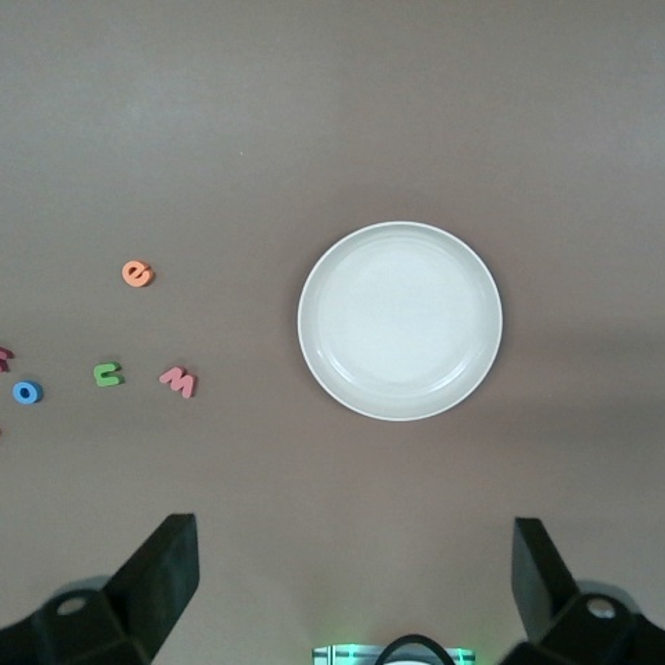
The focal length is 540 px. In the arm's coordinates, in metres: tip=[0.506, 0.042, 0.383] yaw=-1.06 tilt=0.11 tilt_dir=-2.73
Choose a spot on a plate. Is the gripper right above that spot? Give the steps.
Plate: at (399, 319)
Where the gripper would land: (384, 309)
Error right in the image ≈ 0.015 m
Error up in the image ≈ -0.010 m
Image right, in the arm's axes = (cos(yaw), sin(yaw)) = (cos(-1.06), sin(-1.06)) = (0.489, -0.872)
Image up, in the arm's axes = (-sin(yaw), cos(yaw)) = (0.872, 0.489)
Move = error right × image right + error up × image up = 0.015 × (0.489, -0.872) + (-0.010) × (0.872, 0.489) = (-0.001, -0.018) m
New position = tip + move = (0.506, 0.042) + (-0.001, -0.018) = (0.505, 0.024) m
Length of the move = √((-0.001)² + (-0.018)²) = 0.018 m
Lined up (within 0.02 m)? 0.018 < 0.02, so yes
